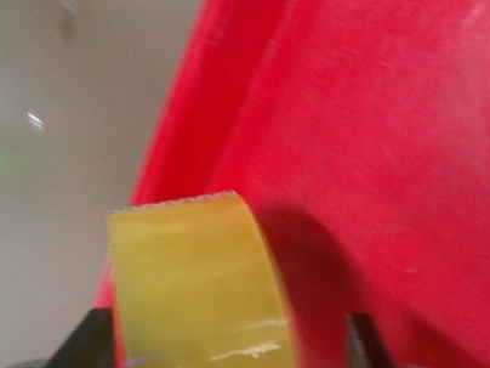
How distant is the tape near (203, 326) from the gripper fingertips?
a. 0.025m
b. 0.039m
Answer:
b
